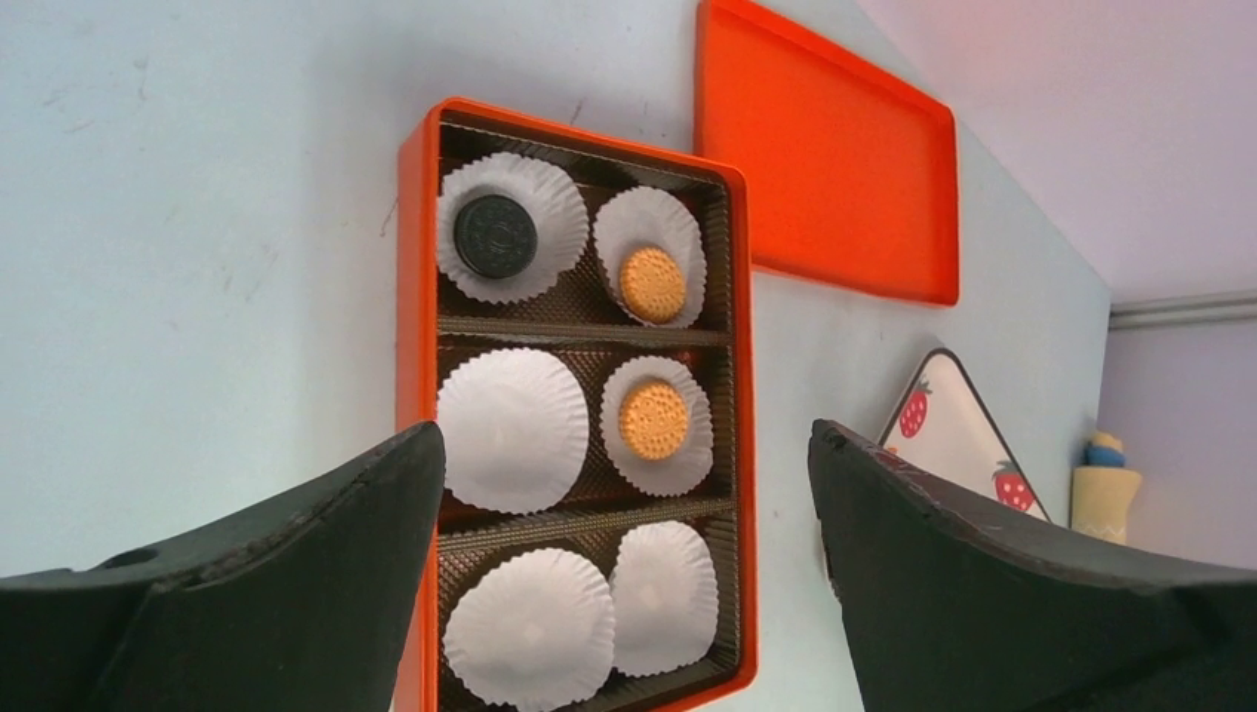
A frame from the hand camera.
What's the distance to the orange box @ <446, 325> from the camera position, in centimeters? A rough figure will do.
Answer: The depth is 30 cm.
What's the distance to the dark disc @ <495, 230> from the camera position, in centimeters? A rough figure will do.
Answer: The depth is 35 cm.
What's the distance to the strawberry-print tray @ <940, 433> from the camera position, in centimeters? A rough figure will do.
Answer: The depth is 60 cm.
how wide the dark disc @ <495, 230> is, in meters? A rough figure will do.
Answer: Maybe 0.05 m.
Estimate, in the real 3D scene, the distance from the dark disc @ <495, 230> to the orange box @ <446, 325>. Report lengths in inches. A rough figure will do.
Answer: Roughly 3 in in a straight line.
